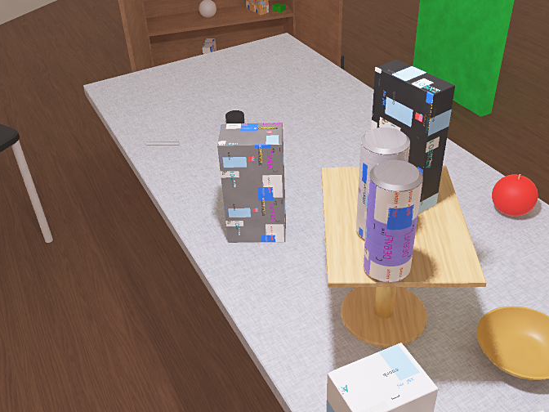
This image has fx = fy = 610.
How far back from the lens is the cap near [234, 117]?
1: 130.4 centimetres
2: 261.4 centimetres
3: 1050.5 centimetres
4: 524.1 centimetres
1
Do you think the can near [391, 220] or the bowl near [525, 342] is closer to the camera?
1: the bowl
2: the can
2
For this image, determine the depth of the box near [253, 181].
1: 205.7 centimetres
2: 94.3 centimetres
2
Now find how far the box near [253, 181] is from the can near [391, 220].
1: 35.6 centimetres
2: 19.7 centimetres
1
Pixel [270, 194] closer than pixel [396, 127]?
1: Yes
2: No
2
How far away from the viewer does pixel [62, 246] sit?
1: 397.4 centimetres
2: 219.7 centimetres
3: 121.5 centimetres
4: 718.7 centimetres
2
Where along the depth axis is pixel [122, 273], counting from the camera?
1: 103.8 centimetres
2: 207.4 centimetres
2
